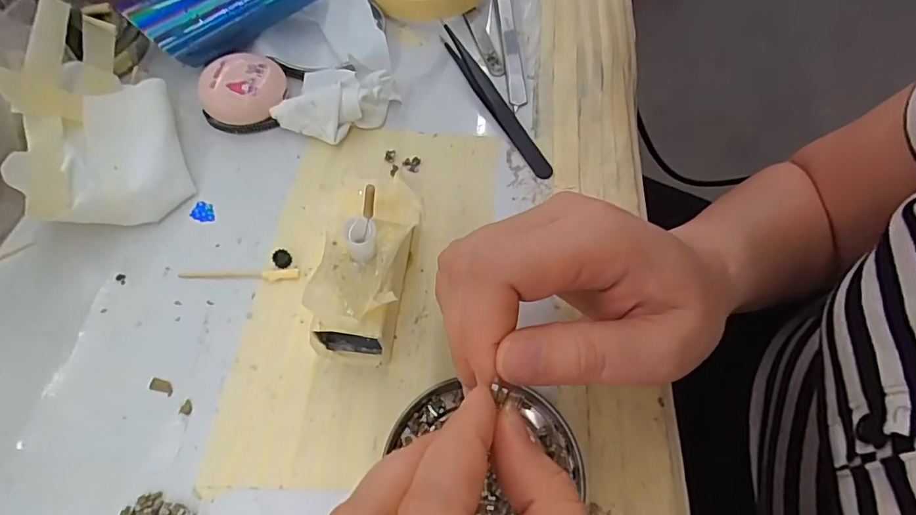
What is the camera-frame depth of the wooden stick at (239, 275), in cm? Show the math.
Edge pixels: (180, 278), (300, 274)
Real size across the view ≈ 6.0 cm
Apparent size = √((300 - 180)² + (278 - 274)²) = 120 px
Focal length ≈ 510 px
Depth = focal length × real size / apparent size = 510 × 6.0 / 120 = 25.5 cm
